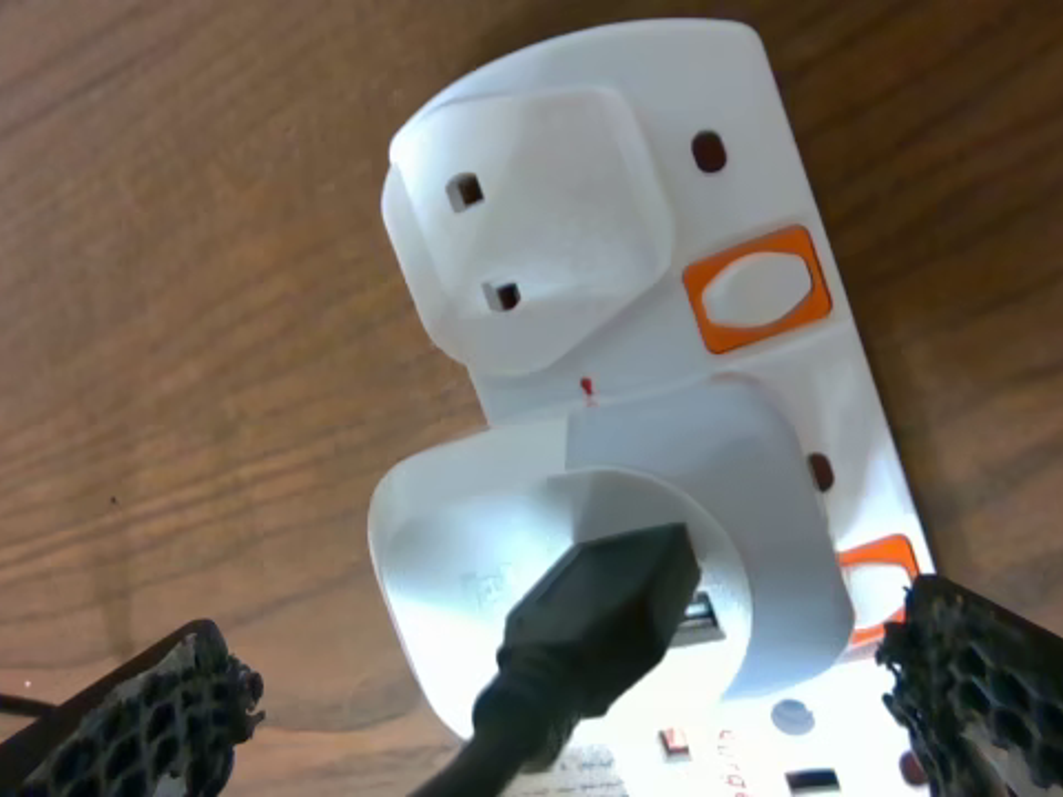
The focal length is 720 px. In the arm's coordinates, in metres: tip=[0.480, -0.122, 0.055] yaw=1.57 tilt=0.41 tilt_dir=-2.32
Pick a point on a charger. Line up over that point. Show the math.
Charger: pixel (594, 623)
Where the gripper would land: (632, 513)
Gap right in the picture ≈ 0.013 m (measured in the arm's xy plane; from this camera angle, the point appears left of the landing spot)
Gap up in the picture ≈ 0.017 m (measured in the arm's xy plane; from this camera angle, the point appears below the landing spot)
Picture right, in the arm's axes = (cos(yaw), sin(yaw)) = (cos(1.57), sin(1.57)) = (0.001, 1.000)
Picture up, in the arm's axes = (-sin(yaw), cos(yaw)) = (-1.000, 0.001)
Move = gap right × picture right + gap up × picture up = 0.013 × (0.001, 1.000) + 0.017 × (-1.000, 0.001) = (-0.017, 0.013) m
Target = tip + move = (0.480, -0.122) + (-0.017, 0.013) = (0.463, -0.109) m
Length of the move = √((-0.017)² + 0.013²) = 0.021 m
Lined up to begin with (within 0.02 m)? 0.021 ≥ 0.02, so no
